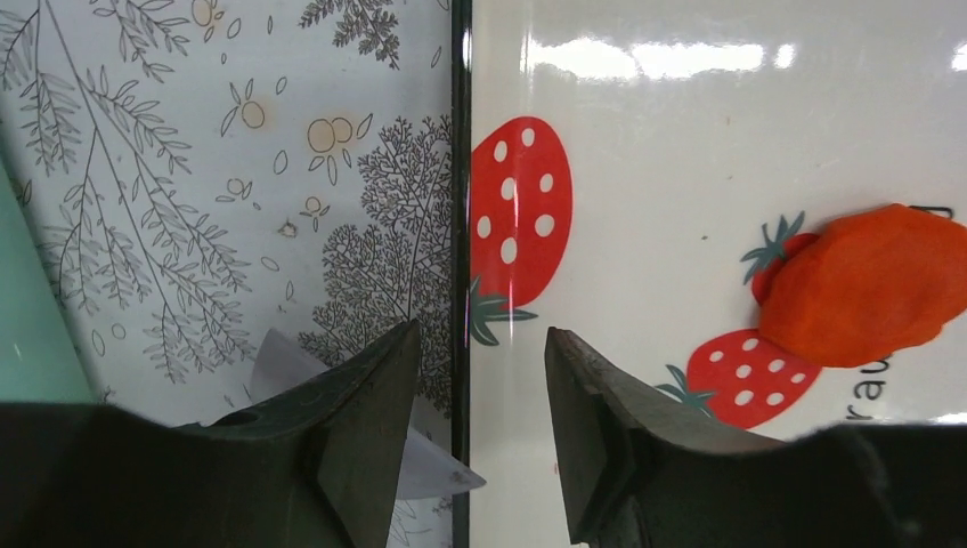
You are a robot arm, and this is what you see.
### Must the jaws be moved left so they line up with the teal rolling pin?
yes

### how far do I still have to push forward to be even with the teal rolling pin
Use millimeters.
roughly 7 mm

